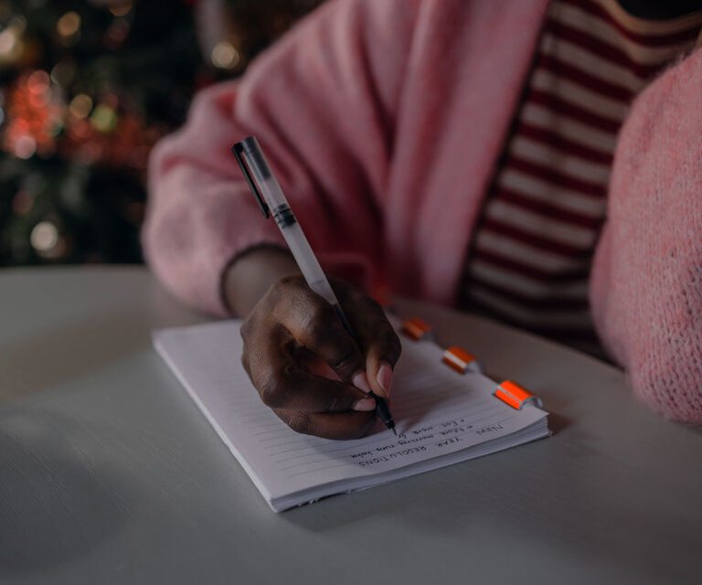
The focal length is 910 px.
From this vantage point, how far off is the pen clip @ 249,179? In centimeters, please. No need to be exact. approx. 40 cm
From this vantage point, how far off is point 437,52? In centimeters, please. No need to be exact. approx. 54 cm
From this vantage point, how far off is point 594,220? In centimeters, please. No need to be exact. approx. 55 cm
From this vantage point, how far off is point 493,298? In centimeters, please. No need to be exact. approx. 59 cm
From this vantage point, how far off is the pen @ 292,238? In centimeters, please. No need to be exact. approx. 39 cm
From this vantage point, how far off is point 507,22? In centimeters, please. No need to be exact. approx. 53 cm
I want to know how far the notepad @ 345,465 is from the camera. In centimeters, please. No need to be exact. approx. 35 cm
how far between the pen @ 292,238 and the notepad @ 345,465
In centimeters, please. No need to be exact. approx. 10 cm
